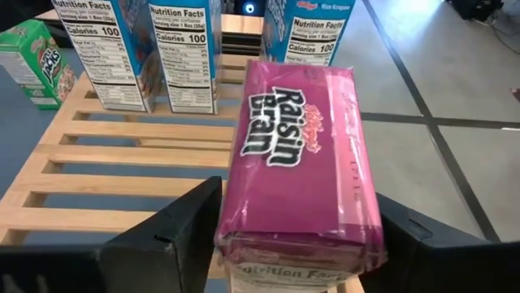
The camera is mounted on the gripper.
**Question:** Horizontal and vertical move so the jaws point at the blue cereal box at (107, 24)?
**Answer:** 4.3 inches left, 2.8 inches up

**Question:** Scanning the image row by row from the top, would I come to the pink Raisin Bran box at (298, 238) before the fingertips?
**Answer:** Nope

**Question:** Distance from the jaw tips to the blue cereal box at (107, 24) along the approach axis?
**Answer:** 3.7 inches

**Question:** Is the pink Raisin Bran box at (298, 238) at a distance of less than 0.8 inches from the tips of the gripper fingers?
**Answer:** Nope

